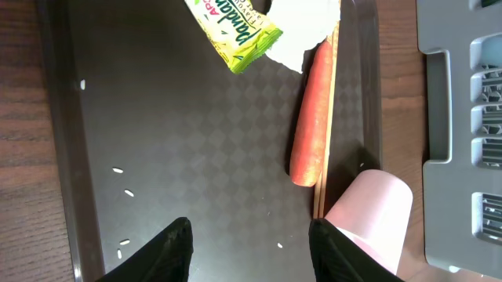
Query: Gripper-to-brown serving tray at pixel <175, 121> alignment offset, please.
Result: Left by 5.8 cm and up by 0.2 cm.
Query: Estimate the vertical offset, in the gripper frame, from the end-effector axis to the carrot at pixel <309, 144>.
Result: Down by 3.1 cm.
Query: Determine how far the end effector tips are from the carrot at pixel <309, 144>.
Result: Approx. 14.7 cm.
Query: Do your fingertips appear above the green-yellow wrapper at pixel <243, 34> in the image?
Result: No.
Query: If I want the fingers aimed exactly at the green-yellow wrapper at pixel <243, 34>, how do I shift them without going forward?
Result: Left by 0.7 cm and up by 5.9 cm.
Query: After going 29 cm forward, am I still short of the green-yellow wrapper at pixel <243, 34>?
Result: No.
